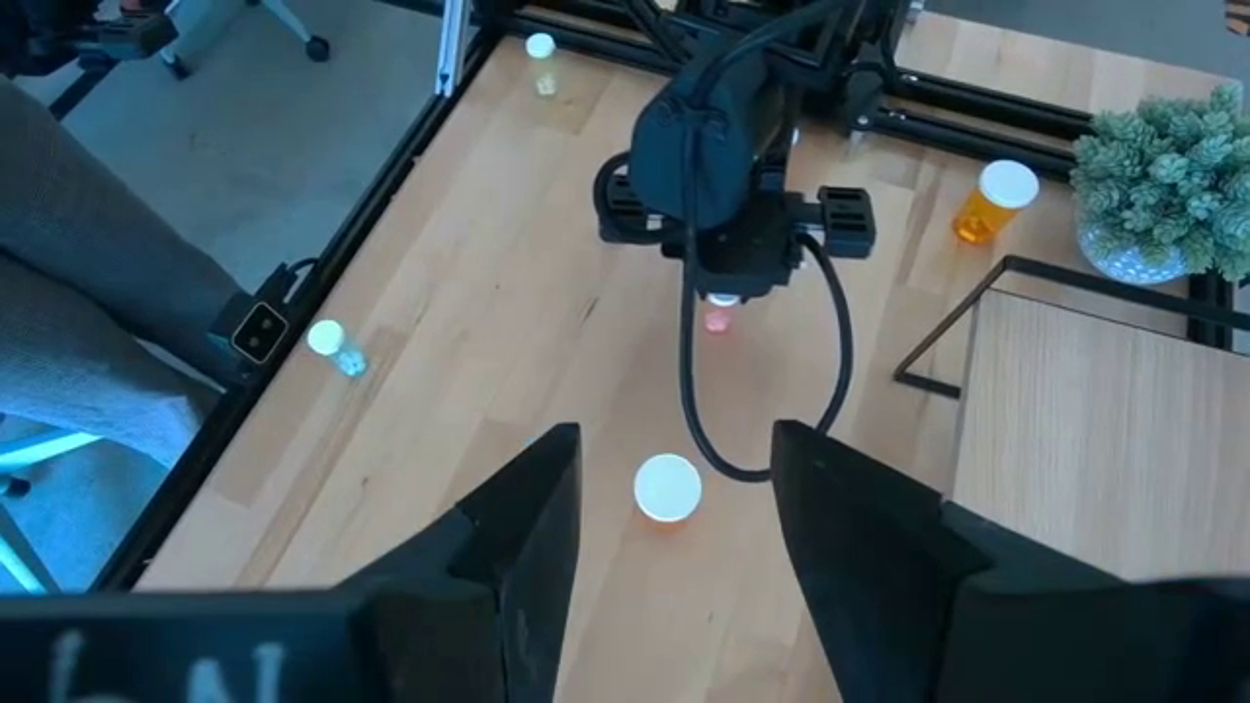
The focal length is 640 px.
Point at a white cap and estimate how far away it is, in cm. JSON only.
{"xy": [1008, 182], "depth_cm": 52.4}
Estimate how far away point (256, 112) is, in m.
1.81
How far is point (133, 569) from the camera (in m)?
0.48
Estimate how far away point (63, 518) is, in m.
1.31
